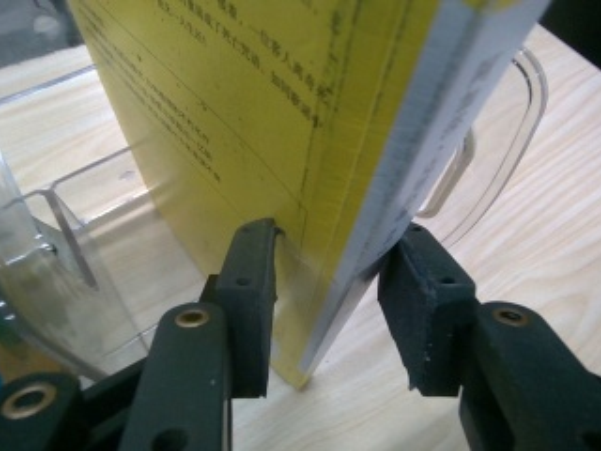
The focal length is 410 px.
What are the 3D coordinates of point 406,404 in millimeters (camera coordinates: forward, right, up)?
(215, 56, -94)

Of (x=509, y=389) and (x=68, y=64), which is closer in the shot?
(x=509, y=389)

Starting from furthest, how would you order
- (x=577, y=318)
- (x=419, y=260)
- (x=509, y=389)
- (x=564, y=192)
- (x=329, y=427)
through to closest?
(x=564, y=192)
(x=577, y=318)
(x=329, y=427)
(x=419, y=260)
(x=509, y=389)

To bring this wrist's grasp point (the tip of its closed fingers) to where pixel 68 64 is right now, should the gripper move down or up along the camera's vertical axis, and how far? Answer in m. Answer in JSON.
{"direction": "up", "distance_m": 0.132}

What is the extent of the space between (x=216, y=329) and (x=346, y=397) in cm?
16.9

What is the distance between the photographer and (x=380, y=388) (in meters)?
0.218

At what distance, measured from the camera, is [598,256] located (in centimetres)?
27.2

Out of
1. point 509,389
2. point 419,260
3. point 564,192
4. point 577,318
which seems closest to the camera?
point 509,389

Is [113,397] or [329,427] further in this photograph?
[329,427]

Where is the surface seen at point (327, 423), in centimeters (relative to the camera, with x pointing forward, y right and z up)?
(20.6, 1.4, -10.1)

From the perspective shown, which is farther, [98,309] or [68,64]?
[68,64]

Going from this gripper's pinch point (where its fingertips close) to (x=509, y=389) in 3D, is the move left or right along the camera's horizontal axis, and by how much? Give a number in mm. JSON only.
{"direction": "right", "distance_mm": 23}

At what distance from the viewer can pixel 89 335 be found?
0.215 metres

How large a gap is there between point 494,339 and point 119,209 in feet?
0.780

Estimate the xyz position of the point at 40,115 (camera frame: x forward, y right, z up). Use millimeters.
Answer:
(281, -184, 78)

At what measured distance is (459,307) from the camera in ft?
0.245

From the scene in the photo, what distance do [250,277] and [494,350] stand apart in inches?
1.70

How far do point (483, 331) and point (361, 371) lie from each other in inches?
6.45

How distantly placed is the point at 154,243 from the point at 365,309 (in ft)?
0.431

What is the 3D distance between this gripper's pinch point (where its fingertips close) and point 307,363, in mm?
77

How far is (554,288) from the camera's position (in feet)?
0.844

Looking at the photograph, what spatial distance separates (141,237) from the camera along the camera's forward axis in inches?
9.65

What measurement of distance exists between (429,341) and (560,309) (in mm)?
223

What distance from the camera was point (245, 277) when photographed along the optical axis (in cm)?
7.8

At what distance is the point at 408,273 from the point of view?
3.27 inches

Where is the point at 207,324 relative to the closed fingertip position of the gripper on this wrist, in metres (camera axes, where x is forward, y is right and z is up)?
(-0.046, -0.022, -0.009)

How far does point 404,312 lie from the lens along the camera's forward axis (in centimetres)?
8.5
